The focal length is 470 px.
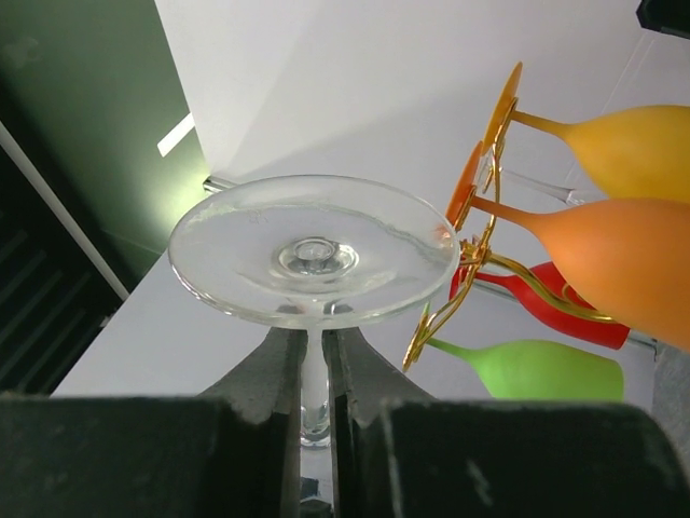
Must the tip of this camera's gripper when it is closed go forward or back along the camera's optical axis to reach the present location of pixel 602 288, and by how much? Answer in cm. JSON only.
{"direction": "forward", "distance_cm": 12.7}

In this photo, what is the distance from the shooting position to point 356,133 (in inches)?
31.03

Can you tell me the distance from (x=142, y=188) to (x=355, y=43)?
1.178 meters

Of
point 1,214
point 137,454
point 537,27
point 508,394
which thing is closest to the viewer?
point 137,454

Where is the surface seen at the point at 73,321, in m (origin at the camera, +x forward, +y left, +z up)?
(2.268, 1.366, -0.312)

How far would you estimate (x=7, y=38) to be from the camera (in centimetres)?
125.7

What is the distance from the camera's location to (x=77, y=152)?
5.209 ft

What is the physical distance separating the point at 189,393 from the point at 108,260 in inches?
65.09

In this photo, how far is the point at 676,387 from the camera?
26.54 inches

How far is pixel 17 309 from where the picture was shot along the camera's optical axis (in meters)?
1.947

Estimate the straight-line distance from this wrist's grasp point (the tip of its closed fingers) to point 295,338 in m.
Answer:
0.038

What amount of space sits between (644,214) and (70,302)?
2471 mm

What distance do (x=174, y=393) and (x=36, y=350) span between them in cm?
174.4

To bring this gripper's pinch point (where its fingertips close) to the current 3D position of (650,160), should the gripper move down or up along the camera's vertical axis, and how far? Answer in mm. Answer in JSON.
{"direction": "up", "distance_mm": 83}

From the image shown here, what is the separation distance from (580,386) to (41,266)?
221.6cm

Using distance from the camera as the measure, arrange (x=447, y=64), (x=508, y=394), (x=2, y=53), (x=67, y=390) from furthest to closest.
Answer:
(x=2, y=53), (x=67, y=390), (x=447, y=64), (x=508, y=394)

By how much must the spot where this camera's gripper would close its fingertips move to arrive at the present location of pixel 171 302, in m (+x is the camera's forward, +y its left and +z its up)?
(0.770, 0.339, -0.070)

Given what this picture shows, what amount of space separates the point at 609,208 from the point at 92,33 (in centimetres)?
126.2

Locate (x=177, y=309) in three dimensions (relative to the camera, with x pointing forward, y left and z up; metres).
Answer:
(0.910, 0.334, -0.100)

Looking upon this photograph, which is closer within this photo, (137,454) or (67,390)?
(137,454)

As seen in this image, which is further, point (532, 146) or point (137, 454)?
point (532, 146)

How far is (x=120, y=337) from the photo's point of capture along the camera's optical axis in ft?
2.880

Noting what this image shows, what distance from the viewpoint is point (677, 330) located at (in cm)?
26.0

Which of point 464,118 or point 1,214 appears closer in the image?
point 464,118

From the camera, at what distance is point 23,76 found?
1.361 m

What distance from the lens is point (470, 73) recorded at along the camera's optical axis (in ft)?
2.051

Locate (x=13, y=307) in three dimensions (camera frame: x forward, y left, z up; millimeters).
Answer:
(1922, 1428, -206)
